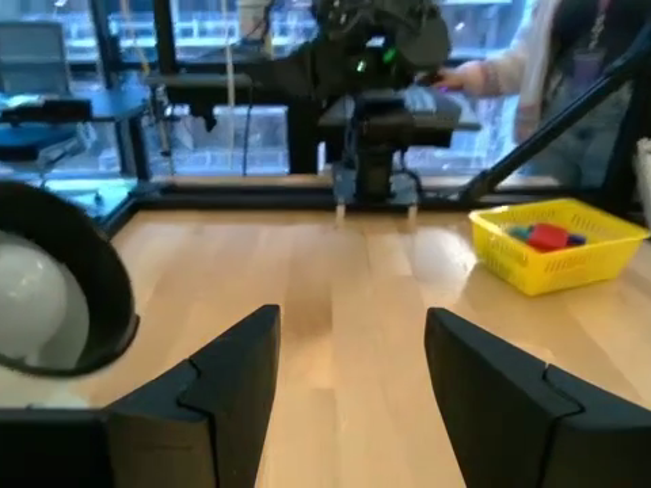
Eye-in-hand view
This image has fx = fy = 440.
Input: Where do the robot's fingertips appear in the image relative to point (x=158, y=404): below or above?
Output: above
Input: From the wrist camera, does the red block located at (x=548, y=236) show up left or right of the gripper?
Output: right
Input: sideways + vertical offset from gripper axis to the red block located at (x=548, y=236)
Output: right 24.6 cm and down 9.4 cm
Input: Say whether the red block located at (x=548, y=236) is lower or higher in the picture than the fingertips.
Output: higher
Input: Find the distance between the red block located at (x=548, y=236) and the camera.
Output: approx. 47.3 cm
